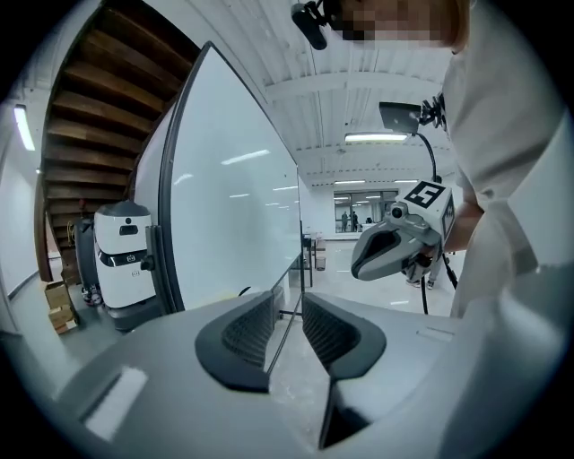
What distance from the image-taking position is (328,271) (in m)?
2.810

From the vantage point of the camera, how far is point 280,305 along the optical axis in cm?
150.6

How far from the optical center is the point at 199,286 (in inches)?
9.49

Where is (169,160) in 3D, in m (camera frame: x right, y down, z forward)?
(-0.206, -0.119, 0.183)

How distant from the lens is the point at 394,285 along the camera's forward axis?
1847 mm

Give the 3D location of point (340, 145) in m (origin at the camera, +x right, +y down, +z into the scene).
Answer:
(1.282, -1.919, 2.754)

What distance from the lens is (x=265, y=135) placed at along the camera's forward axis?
59.3cm

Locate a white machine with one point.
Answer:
[126,256]

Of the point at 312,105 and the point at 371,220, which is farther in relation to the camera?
the point at 371,220

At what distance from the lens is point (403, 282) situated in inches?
73.33

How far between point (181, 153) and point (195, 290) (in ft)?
0.897

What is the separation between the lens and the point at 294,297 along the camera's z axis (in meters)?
1.871

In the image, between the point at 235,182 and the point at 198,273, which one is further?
the point at 235,182

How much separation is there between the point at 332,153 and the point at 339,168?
1.286m

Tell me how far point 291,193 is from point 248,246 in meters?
0.691

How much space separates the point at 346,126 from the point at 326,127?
37.8 centimetres

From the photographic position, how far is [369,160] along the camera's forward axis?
343.7 cm

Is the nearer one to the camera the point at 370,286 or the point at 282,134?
the point at 370,286
